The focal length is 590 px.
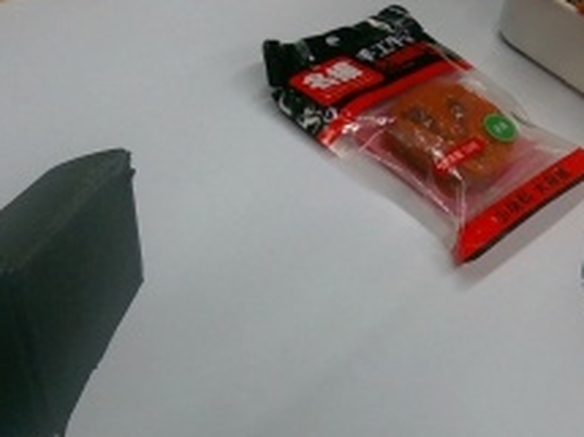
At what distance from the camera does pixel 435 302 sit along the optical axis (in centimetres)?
24.1

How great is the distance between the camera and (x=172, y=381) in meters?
0.210

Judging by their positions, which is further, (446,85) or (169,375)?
(446,85)

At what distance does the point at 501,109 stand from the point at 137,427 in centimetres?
21.9

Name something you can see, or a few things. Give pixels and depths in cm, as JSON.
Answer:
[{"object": "packet", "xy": [430, 123], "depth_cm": 27.6}]

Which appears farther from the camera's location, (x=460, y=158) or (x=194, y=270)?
(x=460, y=158)

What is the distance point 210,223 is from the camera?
0.254 meters

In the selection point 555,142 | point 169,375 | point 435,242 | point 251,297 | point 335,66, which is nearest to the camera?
point 169,375

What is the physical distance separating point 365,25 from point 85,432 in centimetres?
26.0

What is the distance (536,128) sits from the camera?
286mm

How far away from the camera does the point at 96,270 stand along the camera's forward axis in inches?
3.36

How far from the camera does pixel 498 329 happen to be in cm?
23.6

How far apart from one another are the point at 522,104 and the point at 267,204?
0.542 ft

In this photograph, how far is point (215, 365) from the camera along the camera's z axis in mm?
216

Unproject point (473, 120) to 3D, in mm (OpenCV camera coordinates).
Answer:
(88, -47, 280)

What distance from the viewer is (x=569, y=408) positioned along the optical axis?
217 mm

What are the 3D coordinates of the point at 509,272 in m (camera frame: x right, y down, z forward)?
(0.095, 0.024, 0.253)

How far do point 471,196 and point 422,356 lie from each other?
0.076m
